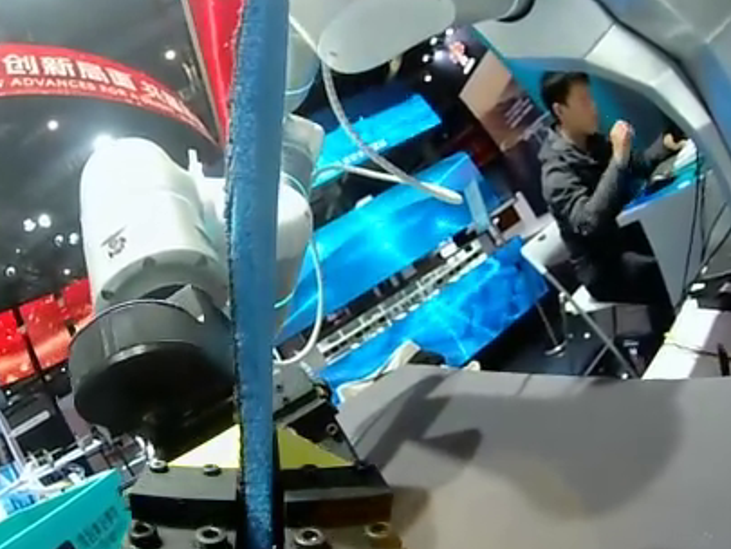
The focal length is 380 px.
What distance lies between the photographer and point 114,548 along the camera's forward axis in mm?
354

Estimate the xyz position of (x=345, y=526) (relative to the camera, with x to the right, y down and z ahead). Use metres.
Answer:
(-0.001, 0.054, 0.070)

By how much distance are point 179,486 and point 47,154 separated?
18.496 ft

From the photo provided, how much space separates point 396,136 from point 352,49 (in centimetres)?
266.3

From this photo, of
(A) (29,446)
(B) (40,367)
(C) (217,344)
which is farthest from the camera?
(B) (40,367)

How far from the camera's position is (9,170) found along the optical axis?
10.688 feet

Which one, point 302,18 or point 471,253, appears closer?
point 302,18

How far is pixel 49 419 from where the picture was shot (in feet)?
13.521

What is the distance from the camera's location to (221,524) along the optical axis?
0.066m

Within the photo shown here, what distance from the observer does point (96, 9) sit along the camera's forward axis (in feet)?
9.156

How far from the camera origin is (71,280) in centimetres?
545.5

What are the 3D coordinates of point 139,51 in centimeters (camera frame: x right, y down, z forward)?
(-271.1, -298.2, 369.4)

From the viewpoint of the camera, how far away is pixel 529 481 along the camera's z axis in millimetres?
249

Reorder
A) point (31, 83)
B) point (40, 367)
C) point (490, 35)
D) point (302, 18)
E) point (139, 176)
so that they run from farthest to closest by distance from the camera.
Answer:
point (40, 367) > point (31, 83) > point (490, 35) > point (302, 18) > point (139, 176)

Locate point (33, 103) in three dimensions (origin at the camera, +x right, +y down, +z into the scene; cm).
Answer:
(-374.9, -215.5, 289.7)

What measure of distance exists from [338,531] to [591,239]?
136.2cm

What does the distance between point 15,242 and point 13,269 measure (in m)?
0.679

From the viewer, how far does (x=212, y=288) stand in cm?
23.1

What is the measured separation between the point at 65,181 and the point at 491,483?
19.739ft

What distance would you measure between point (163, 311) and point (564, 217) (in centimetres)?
133.7

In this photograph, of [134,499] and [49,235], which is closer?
[134,499]

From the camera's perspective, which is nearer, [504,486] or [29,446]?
[504,486]

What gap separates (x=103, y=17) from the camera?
2.937 metres
